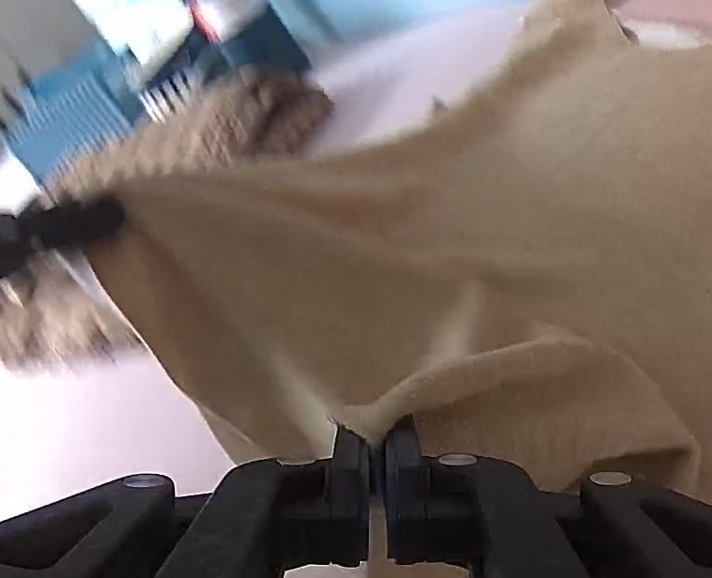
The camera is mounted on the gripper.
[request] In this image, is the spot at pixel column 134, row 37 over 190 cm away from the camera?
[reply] Nope
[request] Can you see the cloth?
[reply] Yep
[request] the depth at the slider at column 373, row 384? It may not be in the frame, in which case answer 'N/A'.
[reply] N/A
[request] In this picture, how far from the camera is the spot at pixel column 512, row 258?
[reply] It's 30.5 cm away.
